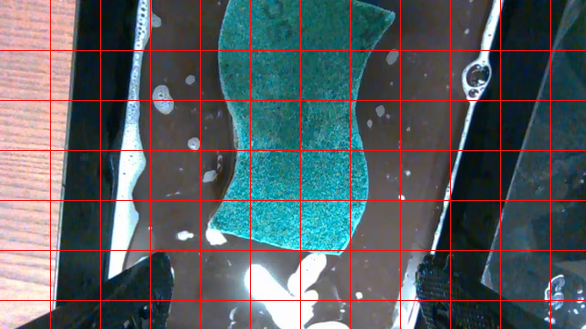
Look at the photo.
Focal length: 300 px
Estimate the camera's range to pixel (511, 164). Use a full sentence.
Seen from the camera, pixel (511, 164) lies at a depth of 5.6 inches.
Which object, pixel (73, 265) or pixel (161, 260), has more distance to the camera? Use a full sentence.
Comparing pixel (73, 265) with pixel (161, 260), the object at greater depth is pixel (73, 265).
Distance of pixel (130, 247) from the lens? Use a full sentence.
The z-distance from the camera to pixel (130, 247) is 6.4 inches.
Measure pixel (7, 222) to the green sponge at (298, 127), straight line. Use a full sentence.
Between pixel (7, 222) and the green sponge at (298, 127), the distance is 6.4 inches.
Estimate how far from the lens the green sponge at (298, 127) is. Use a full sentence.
The image puts the green sponge at (298, 127) at a depth of 6.1 inches.
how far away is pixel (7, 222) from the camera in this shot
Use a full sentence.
Along the camera's viewing axis, pixel (7, 222) is 6.2 inches out.
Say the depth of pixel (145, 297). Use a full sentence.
The depth of pixel (145, 297) is 3.1 inches.
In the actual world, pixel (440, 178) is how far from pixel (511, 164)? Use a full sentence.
distance from pixel (440, 178) to pixel (511, 164) is roughly 1.4 inches
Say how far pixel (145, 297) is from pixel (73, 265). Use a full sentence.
The segment joining pixel (145, 297) and pixel (73, 265) has a length of 3.1 inches.
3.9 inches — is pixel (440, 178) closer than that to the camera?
no
